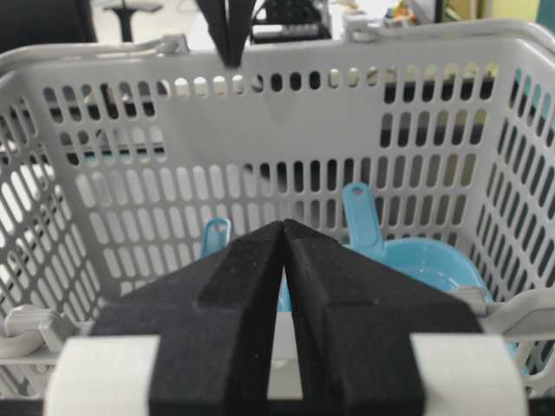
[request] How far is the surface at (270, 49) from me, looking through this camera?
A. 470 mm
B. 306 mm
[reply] A.
